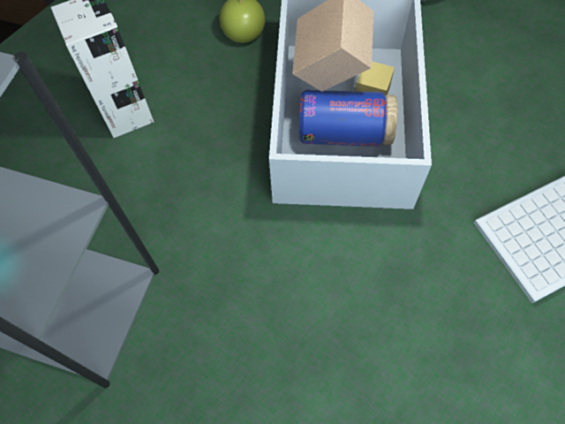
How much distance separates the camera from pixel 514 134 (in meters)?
0.853

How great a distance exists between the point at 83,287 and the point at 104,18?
0.347 m

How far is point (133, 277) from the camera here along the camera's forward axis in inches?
29.85

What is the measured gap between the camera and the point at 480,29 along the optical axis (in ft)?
3.107

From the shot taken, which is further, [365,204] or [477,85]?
[477,85]

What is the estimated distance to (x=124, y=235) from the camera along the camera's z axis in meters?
0.792

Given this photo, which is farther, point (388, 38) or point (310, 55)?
point (388, 38)

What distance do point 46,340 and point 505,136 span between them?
70.9 centimetres

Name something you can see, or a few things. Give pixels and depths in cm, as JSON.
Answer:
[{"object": "jar", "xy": [347, 117], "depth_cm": 78.3}]

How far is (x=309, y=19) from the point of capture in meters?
0.774

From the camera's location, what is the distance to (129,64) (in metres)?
0.756

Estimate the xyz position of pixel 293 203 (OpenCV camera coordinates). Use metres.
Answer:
(0.016, -0.012, 0.807)

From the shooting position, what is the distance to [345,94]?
2.616ft

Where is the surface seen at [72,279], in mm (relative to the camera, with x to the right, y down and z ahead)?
(-282, 91, 759)

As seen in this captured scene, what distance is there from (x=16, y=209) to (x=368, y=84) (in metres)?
0.515

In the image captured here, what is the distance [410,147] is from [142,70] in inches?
17.71

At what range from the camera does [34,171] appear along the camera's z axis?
33.12 inches
